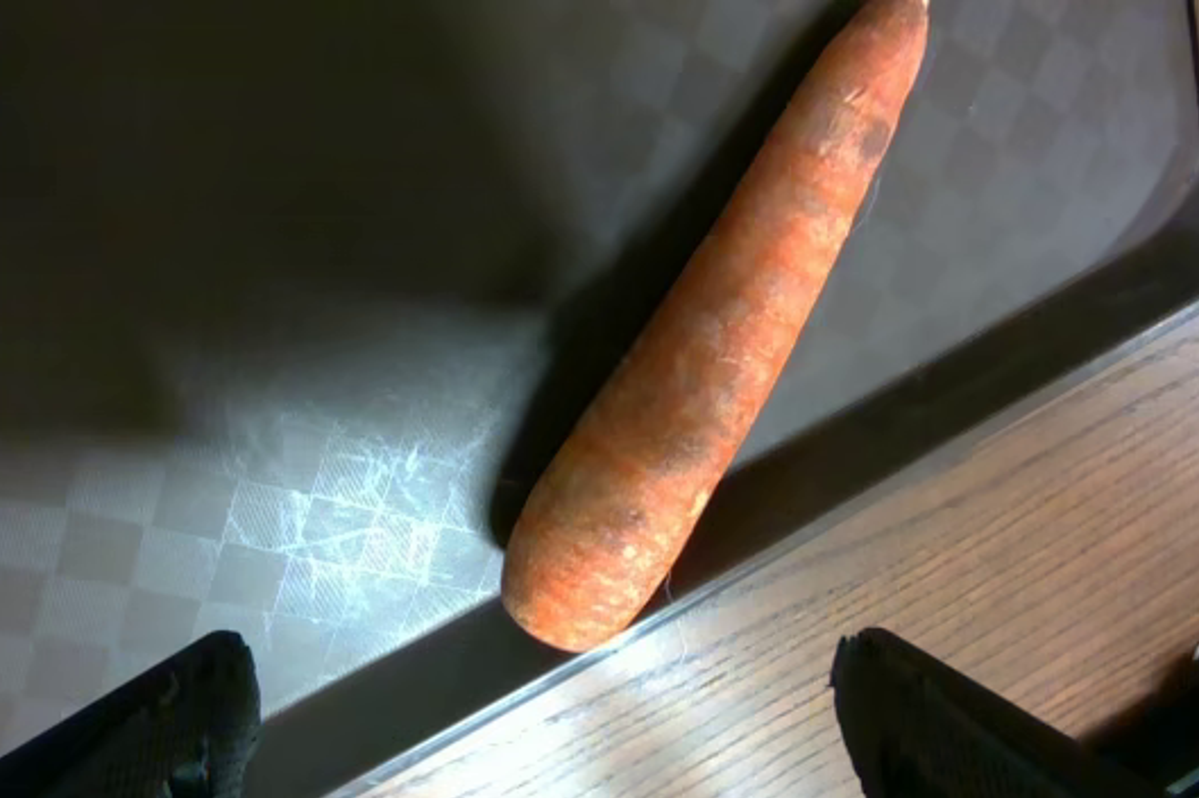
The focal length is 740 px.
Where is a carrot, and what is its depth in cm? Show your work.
Position in the image: (719, 366)
Edge pixels: (531, 635), (925, 40)
Size in pixels = √((925 − 531)² + (635 − 40)²) = 714 px
Physical size ≈ 12.6 cm
Depth = focal length × physical size ÷ size in pixels = 740 × 12.6 ÷ 714 = 13.1 cm
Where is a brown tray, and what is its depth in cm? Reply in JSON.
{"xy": [87, 298], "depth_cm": 11.5}
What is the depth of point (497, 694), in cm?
14.2
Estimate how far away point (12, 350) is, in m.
0.114
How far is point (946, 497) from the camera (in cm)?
18.5
